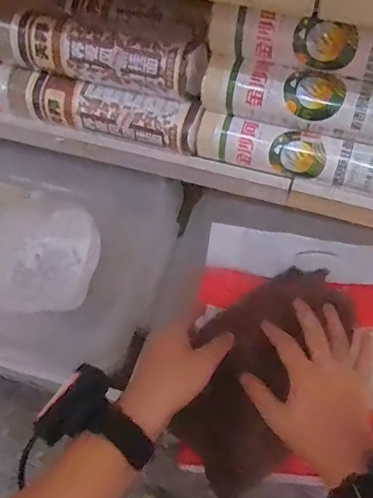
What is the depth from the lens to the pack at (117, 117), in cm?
55.5
